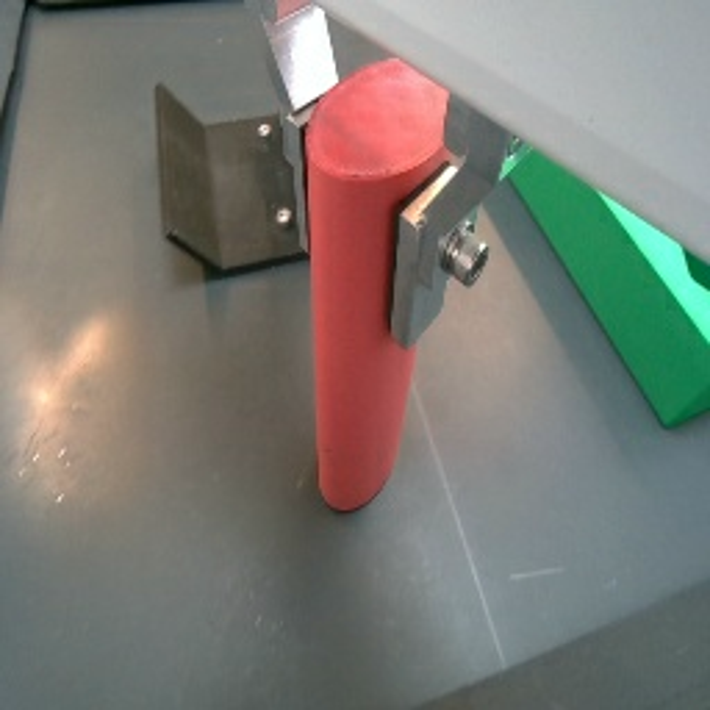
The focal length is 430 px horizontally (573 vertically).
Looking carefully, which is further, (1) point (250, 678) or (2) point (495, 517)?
(2) point (495, 517)

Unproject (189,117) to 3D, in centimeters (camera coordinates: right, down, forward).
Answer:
(-11.9, -13.5, 32.6)

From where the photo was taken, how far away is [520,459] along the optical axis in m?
0.243

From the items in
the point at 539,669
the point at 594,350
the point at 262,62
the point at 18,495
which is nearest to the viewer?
the point at 539,669

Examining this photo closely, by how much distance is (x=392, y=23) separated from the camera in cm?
7.9

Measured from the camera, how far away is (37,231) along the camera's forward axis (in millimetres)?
292

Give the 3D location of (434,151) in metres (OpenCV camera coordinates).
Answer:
(0.024, -0.041, 0.117)

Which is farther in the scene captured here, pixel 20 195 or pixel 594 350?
pixel 20 195

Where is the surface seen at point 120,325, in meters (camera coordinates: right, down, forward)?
(-0.139, -0.013, 0.263)

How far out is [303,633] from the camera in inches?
7.80

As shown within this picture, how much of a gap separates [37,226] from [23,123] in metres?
0.094

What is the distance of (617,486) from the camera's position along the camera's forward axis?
0.240 m

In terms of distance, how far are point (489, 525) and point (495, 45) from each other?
19.6cm

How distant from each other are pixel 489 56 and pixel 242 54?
0.396 metres

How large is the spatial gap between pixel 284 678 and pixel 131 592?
0.077 metres

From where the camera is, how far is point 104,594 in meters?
0.199

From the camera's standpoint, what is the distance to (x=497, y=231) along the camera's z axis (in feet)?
1.058

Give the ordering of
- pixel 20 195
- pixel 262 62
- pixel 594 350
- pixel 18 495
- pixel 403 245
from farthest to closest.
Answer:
pixel 262 62 → pixel 20 195 → pixel 594 350 → pixel 18 495 → pixel 403 245

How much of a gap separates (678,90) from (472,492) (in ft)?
0.650

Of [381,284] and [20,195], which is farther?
[20,195]

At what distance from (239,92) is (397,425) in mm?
284

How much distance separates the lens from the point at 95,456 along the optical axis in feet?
0.746

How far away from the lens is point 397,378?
174 millimetres
